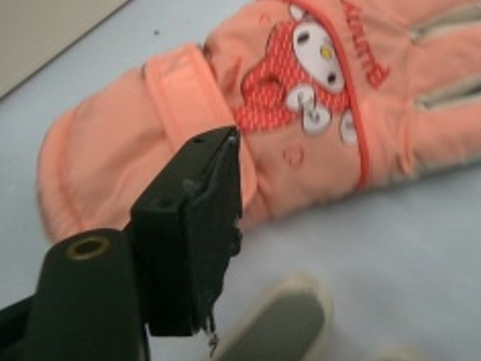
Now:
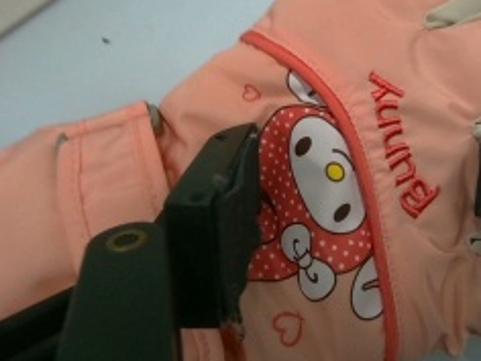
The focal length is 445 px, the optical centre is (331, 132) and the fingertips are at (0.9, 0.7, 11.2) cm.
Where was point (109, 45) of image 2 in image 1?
[159, 35]
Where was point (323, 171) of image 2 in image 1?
[318, 52]
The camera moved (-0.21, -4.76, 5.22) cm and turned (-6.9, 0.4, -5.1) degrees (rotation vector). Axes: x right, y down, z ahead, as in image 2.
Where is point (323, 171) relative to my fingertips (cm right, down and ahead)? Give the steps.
In image 1: (318, 52)
Lens distortion: small
Corrected for the turn = (318, 52) rotated by (6.9, -0.4, 5.1) degrees = (324, -6)
Parallax in y = -6 - 171 = -177 px
Pixels from centre = -6 - 132 = -138 px
Depth = (focal length · move down - pixels from centre · move ahead) / parallax = (445 · (-4.76) - (-138) · 5.22) / (-177) = (-2118.2 - (-720.36)) / (-177) = -1397.84 / (-177) = 7.9 cm
Right of the camera = (x - centre x) · depth / focal length = (323 - 331) · 7.9 / 445 = -0.1 cm
Down from the camera = (y - centre y) · depth / focal length = (171 - 132) · 7.9 / 445 = 0.7 cm
Offset = (right, down, depth) - fingertips = (-0.1, 0.7, 7.9) - (0.9, 0.7, 11.2) = (-1.0, 0.0, -3.3) cm
Would closing now pinch that exact spot? maybe
